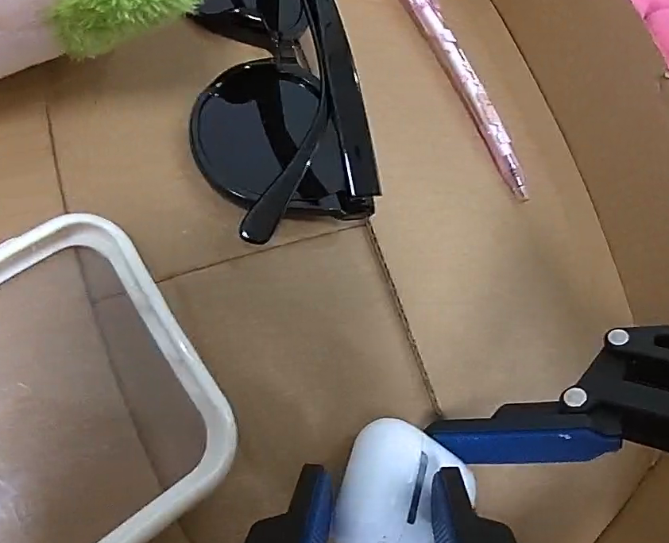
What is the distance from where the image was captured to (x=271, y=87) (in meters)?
0.151

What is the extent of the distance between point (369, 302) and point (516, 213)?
97mm

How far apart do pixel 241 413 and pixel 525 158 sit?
18.6 centimetres

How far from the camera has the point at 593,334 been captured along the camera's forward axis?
0.216 m

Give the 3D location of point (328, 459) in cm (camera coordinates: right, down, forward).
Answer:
(-0.2, 5.3, 13.1)

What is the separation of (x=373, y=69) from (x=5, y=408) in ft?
0.579

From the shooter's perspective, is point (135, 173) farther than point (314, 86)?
No

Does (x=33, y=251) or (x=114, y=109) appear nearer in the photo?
(x=33, y=251)

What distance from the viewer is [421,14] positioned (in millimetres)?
210

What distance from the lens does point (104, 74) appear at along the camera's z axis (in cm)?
13.3

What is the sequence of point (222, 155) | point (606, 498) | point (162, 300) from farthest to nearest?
point (606, 498)
point (222, 155)
point (162, 300)

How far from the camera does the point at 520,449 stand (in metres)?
0.131

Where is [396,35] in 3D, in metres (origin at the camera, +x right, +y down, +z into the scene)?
(0.026, -0.111, 0.208)

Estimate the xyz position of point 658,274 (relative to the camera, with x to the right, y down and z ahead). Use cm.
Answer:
(17.8, -0.5, 22.8)

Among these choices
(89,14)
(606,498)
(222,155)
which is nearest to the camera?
(89,14)

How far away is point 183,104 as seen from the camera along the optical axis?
0.144 meters

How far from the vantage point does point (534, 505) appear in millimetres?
164

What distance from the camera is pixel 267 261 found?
0.142m

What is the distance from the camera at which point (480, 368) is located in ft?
0.556

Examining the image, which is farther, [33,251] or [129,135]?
[129,135]

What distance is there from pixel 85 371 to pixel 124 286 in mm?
24

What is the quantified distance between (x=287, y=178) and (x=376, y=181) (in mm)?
27

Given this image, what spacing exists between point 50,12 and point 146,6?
0.023m
